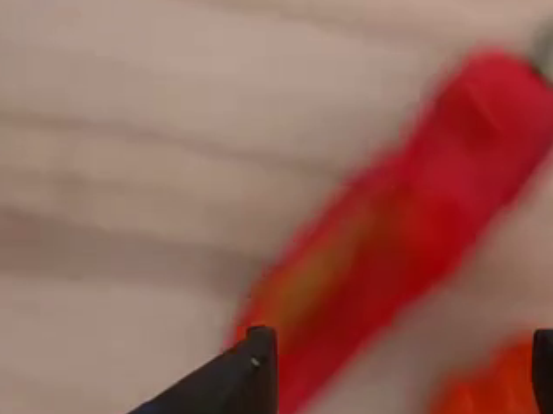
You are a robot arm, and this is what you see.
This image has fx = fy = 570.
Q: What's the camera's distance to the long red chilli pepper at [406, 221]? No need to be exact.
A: Depth: 146 millimetres.
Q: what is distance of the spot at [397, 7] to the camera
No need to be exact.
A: Depth: 162 millimetres.
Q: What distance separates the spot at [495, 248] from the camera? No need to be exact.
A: Somewhere near 161 millimetres.
